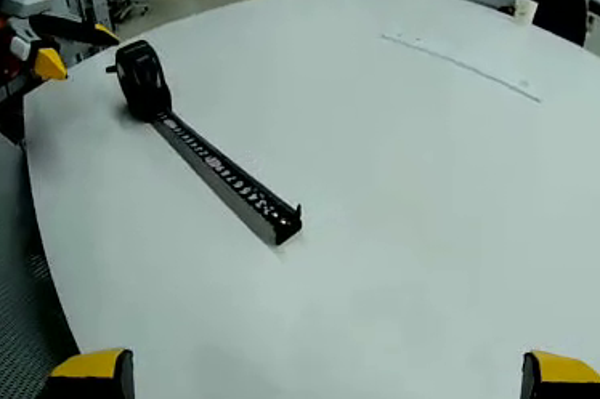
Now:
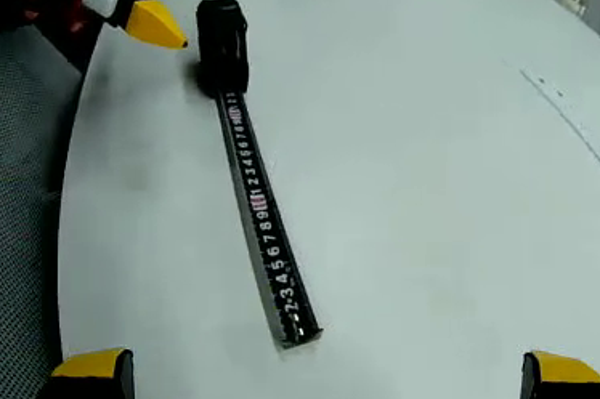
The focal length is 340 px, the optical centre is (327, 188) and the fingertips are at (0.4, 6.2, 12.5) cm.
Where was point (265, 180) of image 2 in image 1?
[215, 152]
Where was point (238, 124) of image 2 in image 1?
[176, 127]
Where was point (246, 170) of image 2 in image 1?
[200, 153]
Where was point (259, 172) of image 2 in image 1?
[211, 151]
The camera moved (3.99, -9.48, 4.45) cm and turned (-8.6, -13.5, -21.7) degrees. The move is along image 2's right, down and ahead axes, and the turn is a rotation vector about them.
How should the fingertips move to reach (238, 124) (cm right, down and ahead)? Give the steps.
Match in image 1: (176, 127)
Lens distortion: too large to triangulate
Depth by eye ≈ 28.4 cm
Right of the camera ≈ -7.8 cm
Down from the camera ≈ -5.5 cm
From the fingertips = (right, down, depth) - fingertips = (-7.8, -5.5, 28.4) - (0.4, 6.2, 12.5) = (-8.2, -11.7, 15.9) cm
If I closed now, would that point be between the fingertips? no
